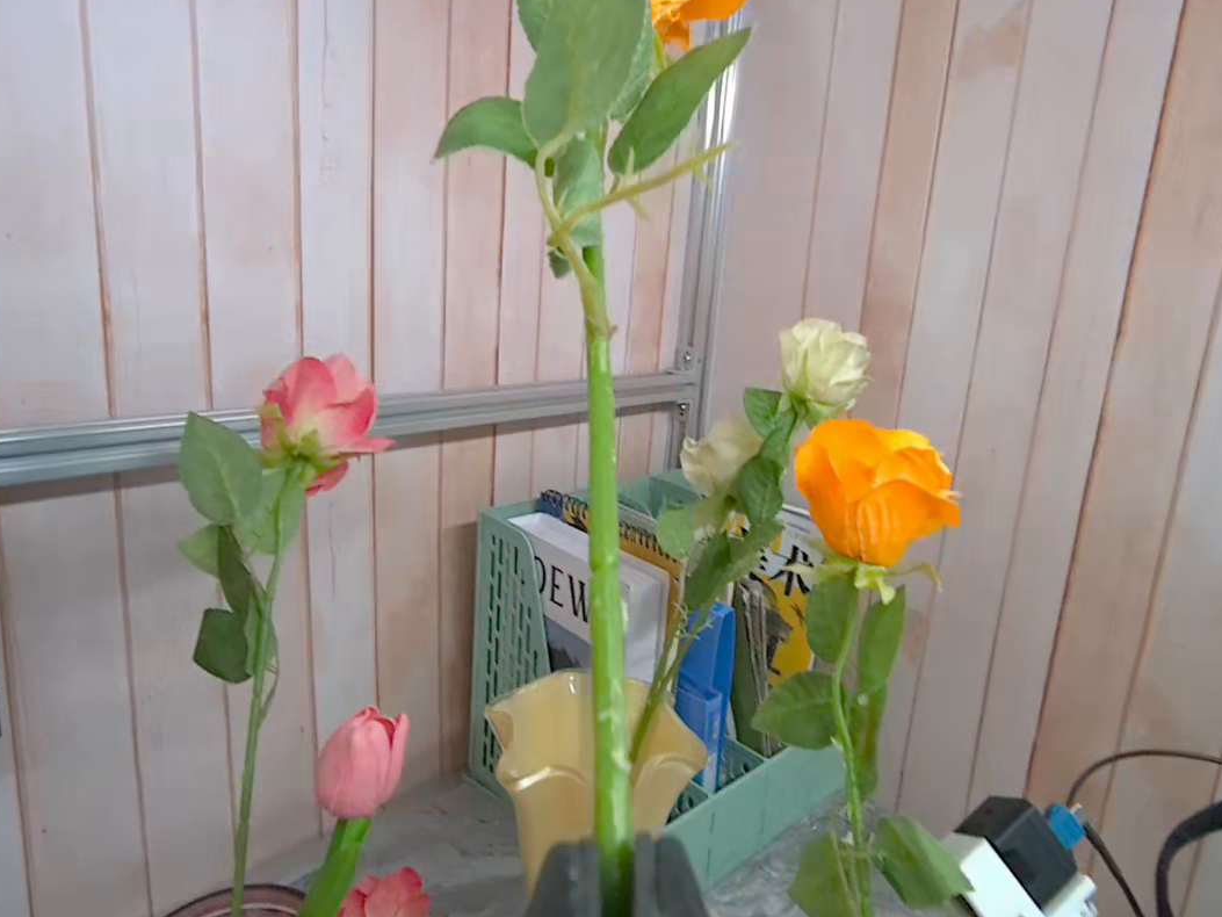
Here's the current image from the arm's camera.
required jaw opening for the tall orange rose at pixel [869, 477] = 2.2 inches
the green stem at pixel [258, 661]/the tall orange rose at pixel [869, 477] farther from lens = The green stem
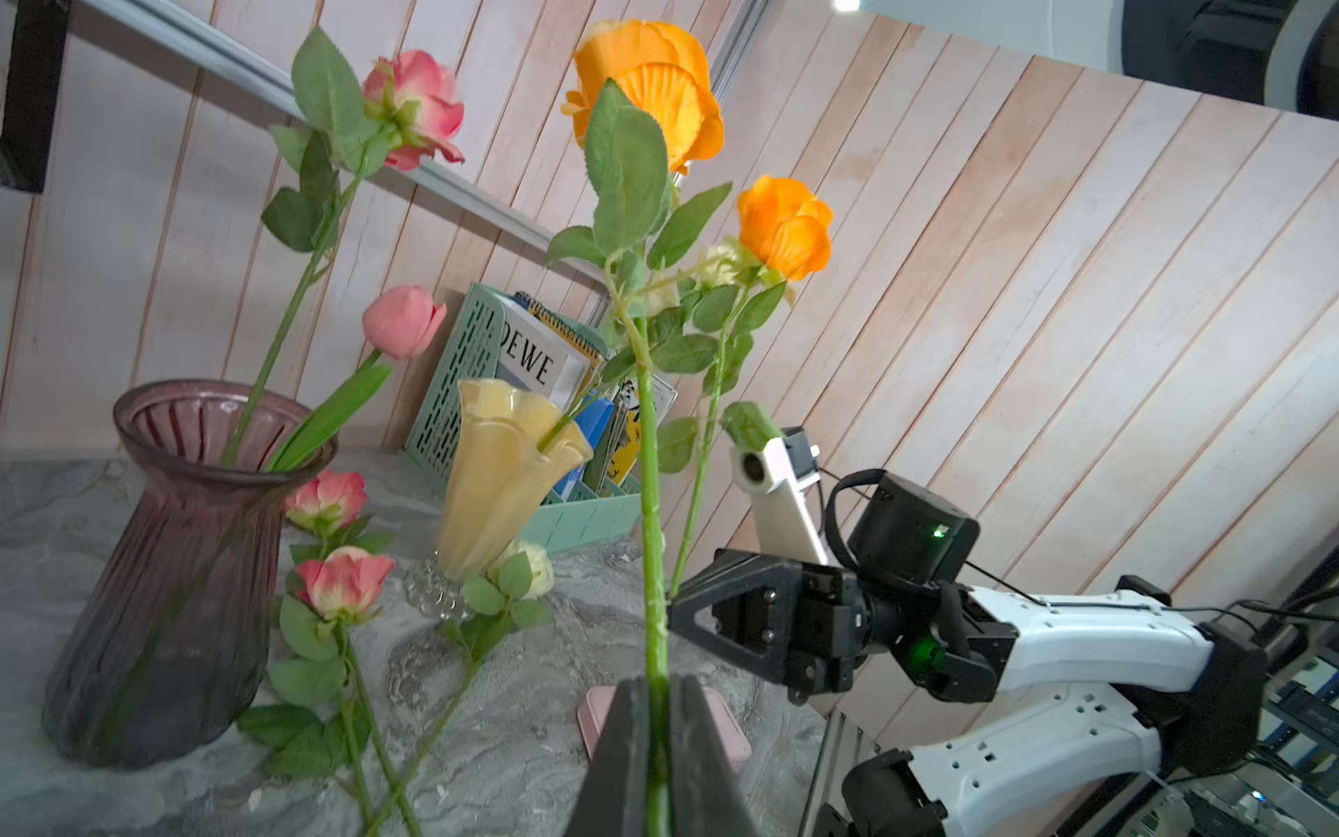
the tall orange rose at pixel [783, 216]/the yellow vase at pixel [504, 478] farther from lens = The yellow vase
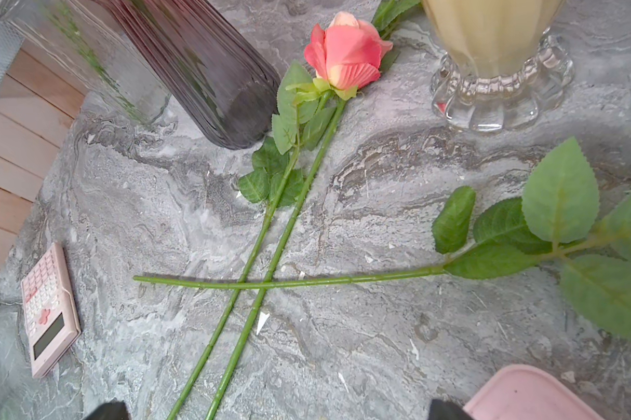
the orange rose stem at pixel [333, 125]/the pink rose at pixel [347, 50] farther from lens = The orange rose stem
